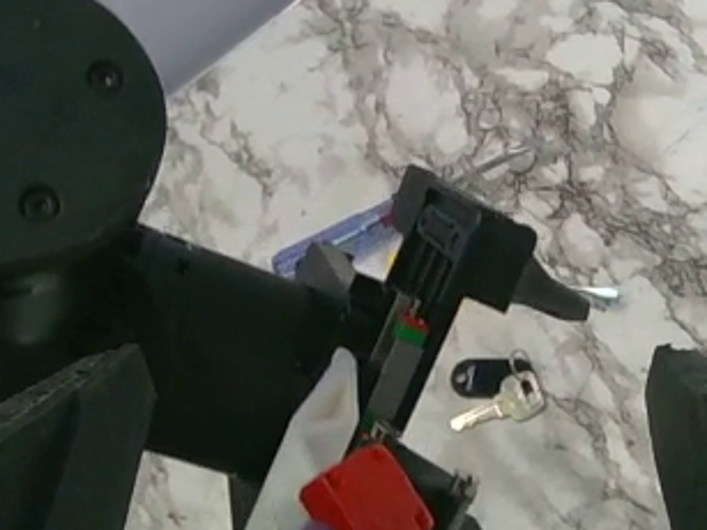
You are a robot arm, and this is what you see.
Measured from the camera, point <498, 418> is 48.0 cm away.
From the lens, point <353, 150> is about 64.5 cm away.
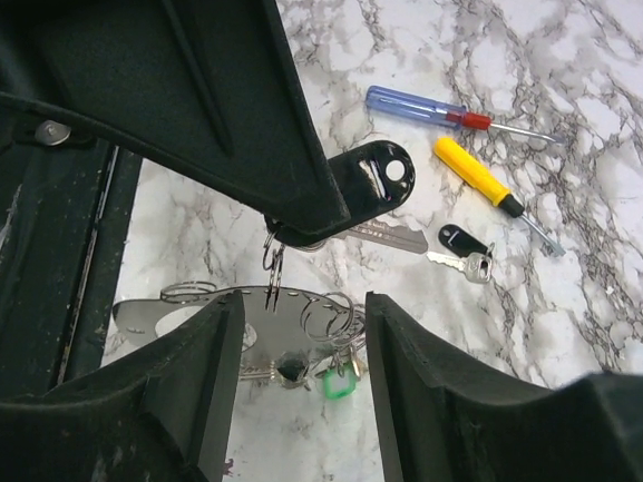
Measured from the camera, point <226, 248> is 35.4 cm away.
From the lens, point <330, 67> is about 46.1 cm away.
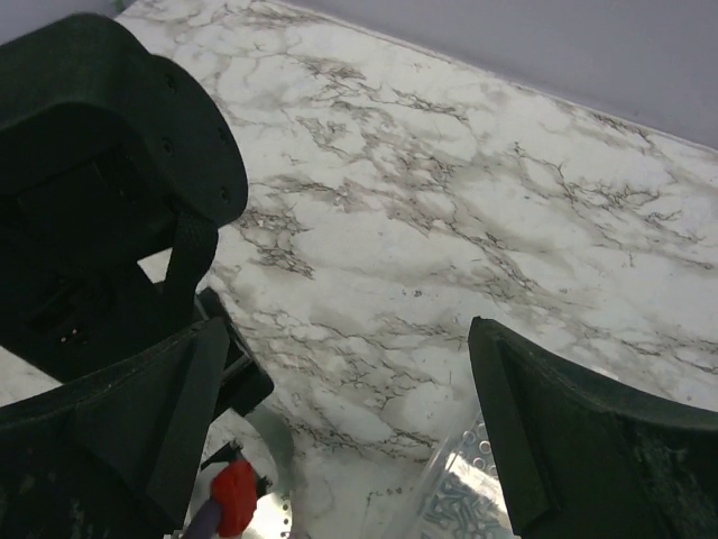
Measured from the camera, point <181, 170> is 13.2 cm away.
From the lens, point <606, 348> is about 37.0 cm away.
